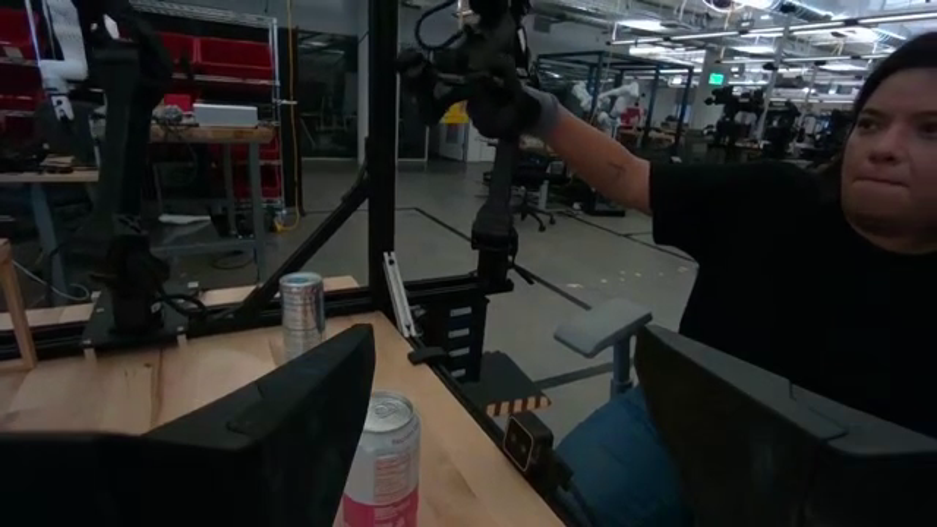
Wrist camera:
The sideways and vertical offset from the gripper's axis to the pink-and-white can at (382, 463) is 78mm left and 205mm down.
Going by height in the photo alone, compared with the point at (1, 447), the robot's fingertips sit higher.
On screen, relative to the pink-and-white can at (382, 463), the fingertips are higher.
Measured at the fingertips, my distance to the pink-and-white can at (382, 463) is 289mm.
